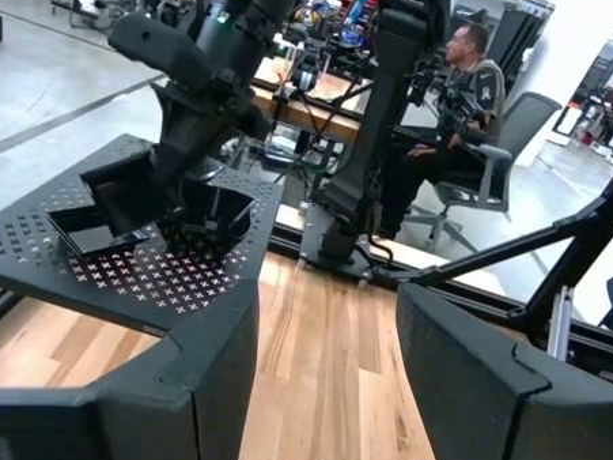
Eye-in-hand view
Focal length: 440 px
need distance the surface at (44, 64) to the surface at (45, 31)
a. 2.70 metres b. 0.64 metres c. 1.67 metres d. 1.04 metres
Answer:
d
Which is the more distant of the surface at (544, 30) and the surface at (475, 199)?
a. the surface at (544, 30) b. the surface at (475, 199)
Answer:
a
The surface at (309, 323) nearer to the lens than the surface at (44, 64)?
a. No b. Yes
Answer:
b
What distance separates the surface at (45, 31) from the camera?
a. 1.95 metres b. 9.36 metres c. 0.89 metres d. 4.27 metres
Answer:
d
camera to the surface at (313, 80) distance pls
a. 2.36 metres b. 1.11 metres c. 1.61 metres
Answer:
c
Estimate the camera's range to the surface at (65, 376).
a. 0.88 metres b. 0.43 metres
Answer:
b
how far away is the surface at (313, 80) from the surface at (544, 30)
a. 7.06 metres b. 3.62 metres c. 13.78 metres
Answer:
b
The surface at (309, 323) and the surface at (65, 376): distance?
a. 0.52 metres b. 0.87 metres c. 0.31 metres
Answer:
c
